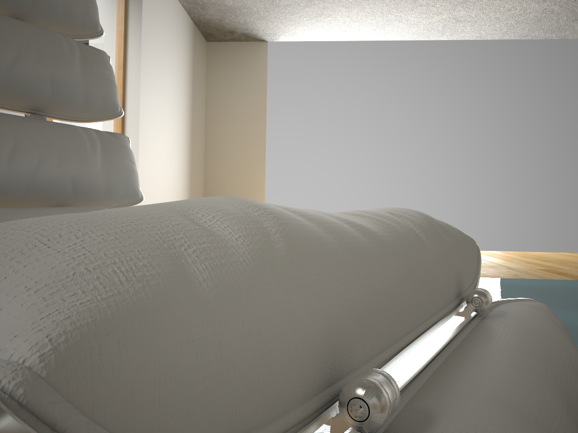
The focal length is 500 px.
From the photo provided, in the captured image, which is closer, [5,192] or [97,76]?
[5,192]

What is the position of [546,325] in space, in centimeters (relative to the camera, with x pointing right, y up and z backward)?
(23, -11, -44)

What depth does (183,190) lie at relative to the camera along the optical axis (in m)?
5.16

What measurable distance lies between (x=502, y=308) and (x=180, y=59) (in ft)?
16.1

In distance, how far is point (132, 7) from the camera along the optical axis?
3.95 metres

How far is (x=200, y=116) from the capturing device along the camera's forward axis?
5805 mm

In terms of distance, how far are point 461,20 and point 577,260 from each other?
2.67 m

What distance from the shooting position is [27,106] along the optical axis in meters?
0.75

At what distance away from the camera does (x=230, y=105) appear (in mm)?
6014

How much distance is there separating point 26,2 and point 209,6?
456cm

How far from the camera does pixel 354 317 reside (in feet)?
0.77

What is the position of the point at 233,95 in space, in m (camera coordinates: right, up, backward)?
(-0.67, 1.28, -6.01)

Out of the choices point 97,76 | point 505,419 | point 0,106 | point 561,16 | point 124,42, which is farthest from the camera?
point 561,16

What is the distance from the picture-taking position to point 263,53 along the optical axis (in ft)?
19.7

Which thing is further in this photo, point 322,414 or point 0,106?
point 0,106

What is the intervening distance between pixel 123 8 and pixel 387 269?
4.17 m

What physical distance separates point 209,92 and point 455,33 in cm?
291

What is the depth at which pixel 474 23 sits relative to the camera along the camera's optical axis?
5.34 m

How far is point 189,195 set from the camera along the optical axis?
17.6 ft

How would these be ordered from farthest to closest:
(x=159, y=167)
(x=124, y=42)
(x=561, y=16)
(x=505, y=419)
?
(x=561, y=16) → (x=159, y=167) → (x=124, y=42) → (x=505, y=419)

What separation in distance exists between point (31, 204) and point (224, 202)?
0.57 meters

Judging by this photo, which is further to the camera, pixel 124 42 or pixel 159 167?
pixel 159 167

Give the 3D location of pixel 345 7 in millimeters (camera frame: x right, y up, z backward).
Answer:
(559, 1931, -4976)
